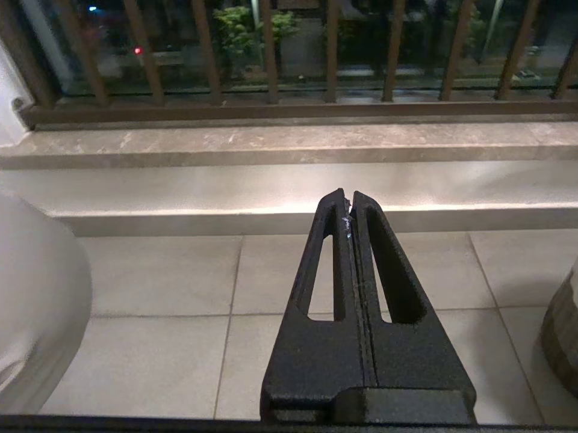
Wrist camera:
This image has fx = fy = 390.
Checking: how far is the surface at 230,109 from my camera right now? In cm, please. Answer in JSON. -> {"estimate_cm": 89.7}
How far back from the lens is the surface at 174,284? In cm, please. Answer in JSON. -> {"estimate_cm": 96.4}
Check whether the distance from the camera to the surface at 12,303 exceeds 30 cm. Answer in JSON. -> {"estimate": false}
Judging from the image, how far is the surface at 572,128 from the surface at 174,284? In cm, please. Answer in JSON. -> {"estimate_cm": 99.8}
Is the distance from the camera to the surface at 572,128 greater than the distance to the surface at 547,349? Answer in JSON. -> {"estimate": true}
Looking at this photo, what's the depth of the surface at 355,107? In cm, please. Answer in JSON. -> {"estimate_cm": 88.3}
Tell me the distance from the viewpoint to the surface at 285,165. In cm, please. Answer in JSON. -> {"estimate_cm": 92.6}
